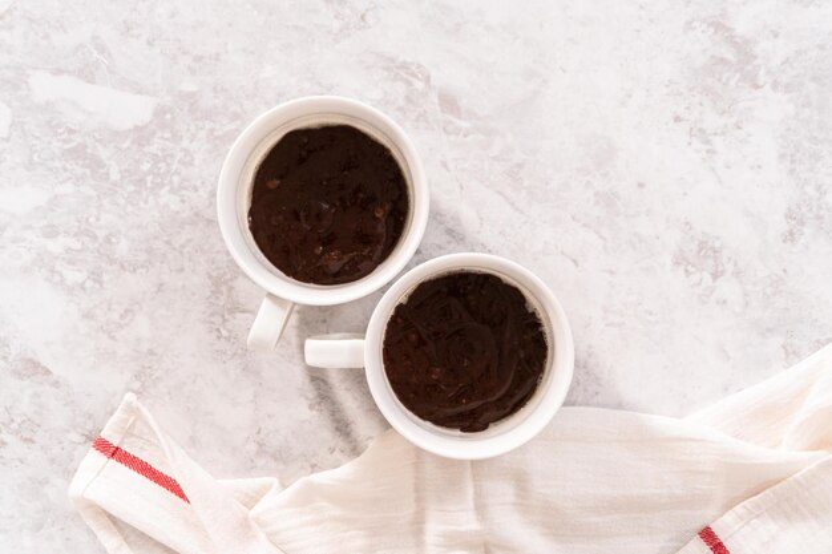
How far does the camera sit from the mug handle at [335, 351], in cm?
Approx. 64.7 cm.
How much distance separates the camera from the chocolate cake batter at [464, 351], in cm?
Approx. 66.0 cm.
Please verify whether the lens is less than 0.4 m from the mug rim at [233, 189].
Nope.
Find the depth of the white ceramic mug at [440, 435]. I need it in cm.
Approx. 66.6 cm.
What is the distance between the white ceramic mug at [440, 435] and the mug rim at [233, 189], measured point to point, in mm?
Approx. 154 mm.
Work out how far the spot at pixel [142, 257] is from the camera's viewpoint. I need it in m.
Approx. 0.708 m.
